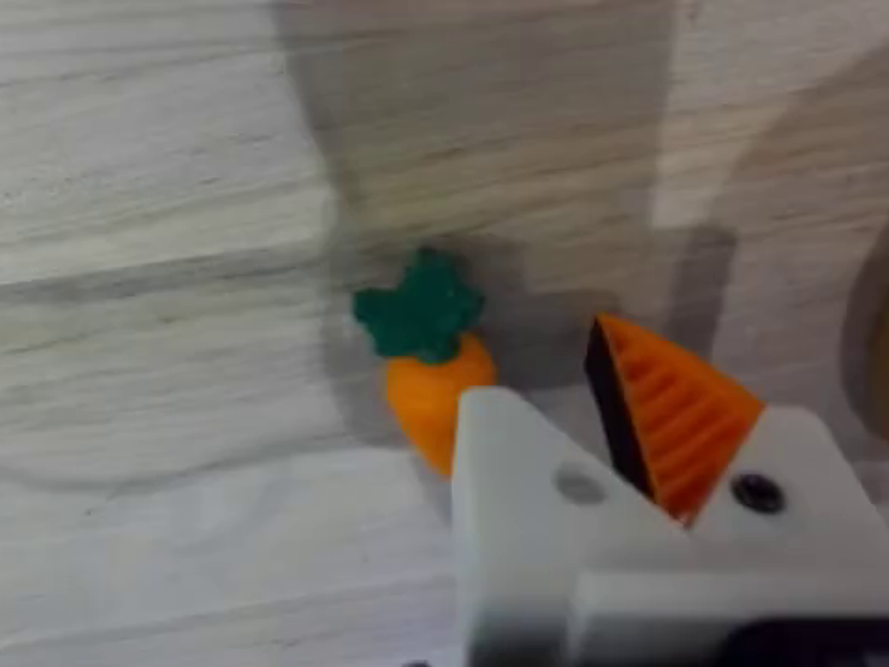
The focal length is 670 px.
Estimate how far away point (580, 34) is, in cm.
16.1
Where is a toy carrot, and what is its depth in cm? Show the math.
Location: (417, 315)
Edge pixels: (386, 381), (480, 343)
Size in the image = sqrt((480 - 386)**2 + (381 - 343)**2) = 101 px
Actual size ~ 2.9 cm
Depth = focal length * actual size / size in the image = 670 * 2.9 / 101 = 19.2 cm
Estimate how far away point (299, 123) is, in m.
0.164
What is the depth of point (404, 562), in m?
0.227
